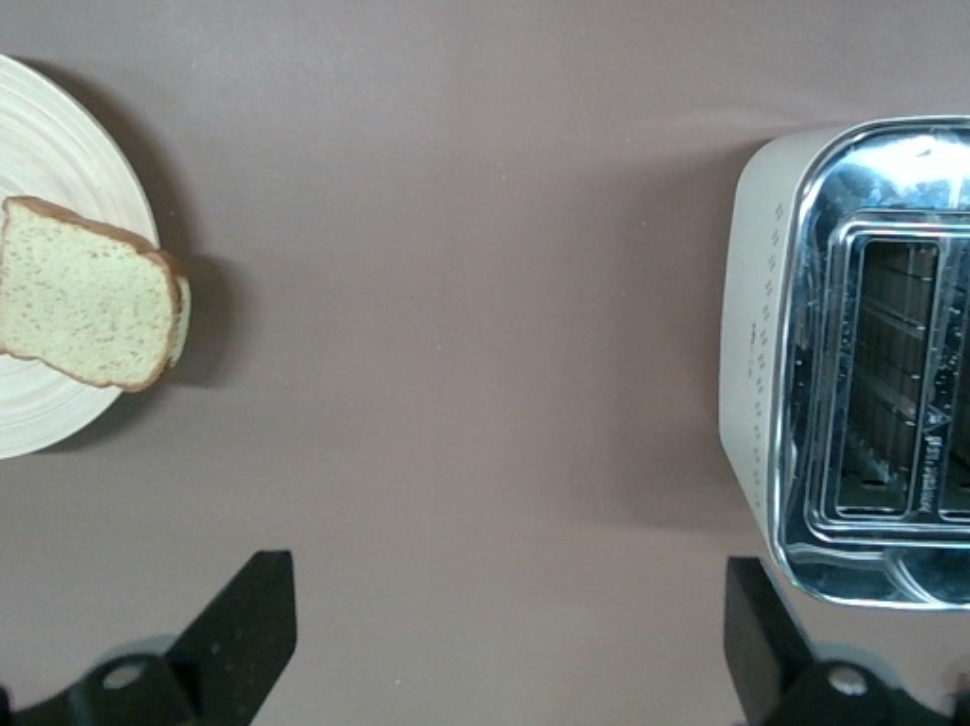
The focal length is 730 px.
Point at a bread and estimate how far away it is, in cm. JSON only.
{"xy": [78, 312], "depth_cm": 51.4}
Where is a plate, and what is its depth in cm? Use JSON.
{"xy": [31, 184], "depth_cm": 51.5}
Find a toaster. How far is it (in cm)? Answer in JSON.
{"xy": [938, 360], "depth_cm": 35.5}
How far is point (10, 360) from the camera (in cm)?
54.9
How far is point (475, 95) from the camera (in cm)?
50.7
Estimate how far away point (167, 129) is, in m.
0.52
